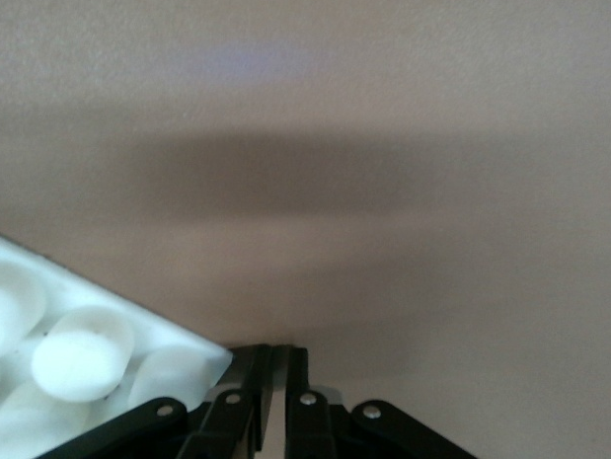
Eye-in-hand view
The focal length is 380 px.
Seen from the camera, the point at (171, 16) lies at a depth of 4.6 inches.
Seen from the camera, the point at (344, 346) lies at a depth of 6.3 inches.
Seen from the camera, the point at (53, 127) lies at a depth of 4.6 inches.
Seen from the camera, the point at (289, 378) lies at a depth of 5.2 inches.
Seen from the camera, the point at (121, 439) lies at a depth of 3.8 inches.
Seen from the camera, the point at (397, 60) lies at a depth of 5.3 inches.
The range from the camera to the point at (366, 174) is 5.6 inches.
